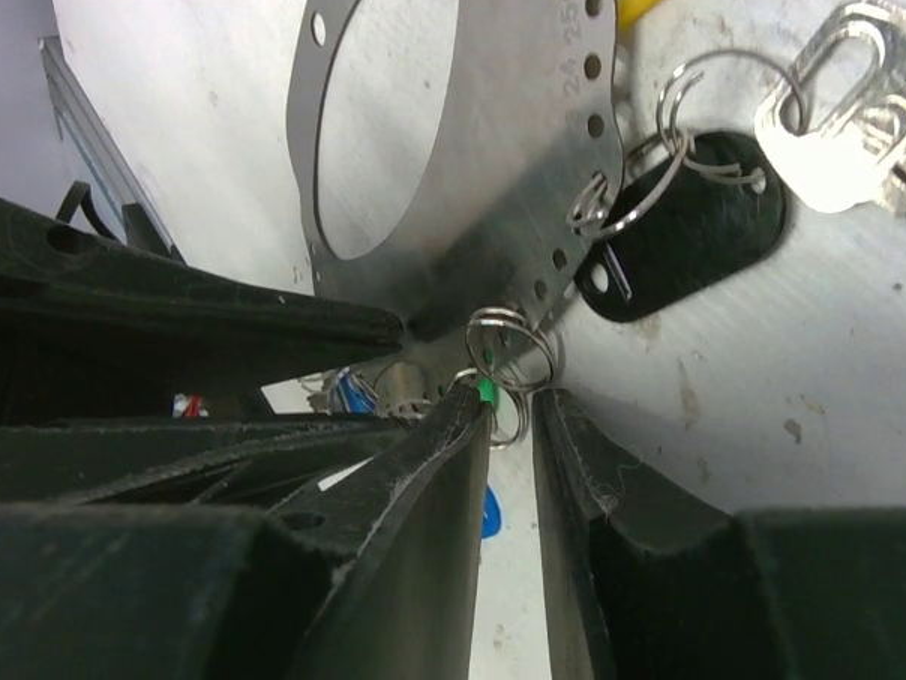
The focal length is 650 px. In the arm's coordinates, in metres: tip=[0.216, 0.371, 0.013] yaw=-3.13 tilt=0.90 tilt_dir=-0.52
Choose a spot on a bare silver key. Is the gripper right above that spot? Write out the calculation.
Bare silver key: pixel (888, 155)
Spot straight below the gripper: (537, 385)
Error right in the picture ≈ 0.064 m
Error up in the picture ≈ 0.065 m
Picture right, in the arm's axes = (cos(yaw), sin(yaw)) = (cos(-3.13), sin(-3.13)) = (-1.000, -0.012)
Picture up, in the arm's axes = (-sin(yaw), cos(yaw)) = (0.012, -1.000)
Move = error right · picture right + error up · picture up = 0.064 · (-1.000, -0.012) + 0.065 · (0.012, -1.000) = (-0.063, -0.066) m
Target = tip + move = (0.216, 0.371) + (-0.063, -0.066) = (0.153, 0.305) m
Distance to move = √((-0.063)² + (-0.066)²) = 0.091 m
Lined up (within 0.02 m)? 0.091 ≥ 0.02, so no
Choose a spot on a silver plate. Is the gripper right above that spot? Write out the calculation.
Silver plate: pixel (483, 248)
Spot straight below the gripper: (537, 385)
Error right in the picture ≈ -0.019 m
Error up in the picture ≈ 0.029 m
Picture right, in the arm's axes = (cos(yaw), sin(yaw)) = (cos(-3.13), sin(-3.13)) = (-1.000, -0.012)
Picture up, in the arm's axes = (-sin(yaw), cos(yaw)) = (0.012, -1.000)
Move = error right · picture right + error up · picture up = -0.019 · (-1.000, -0.012) + 0.029 · (0.012, -1.000) = (0.019, -0.029) m
Target = tip + move = (0.216, 0.371) + (0.019, -0.029) = (0.235, 0.342) m
Distance to move = √(0.019² + (-0.029)²) = 0.035 m
Lined up (within 0.02 m)? 0.035 ≥ 0.02, so no
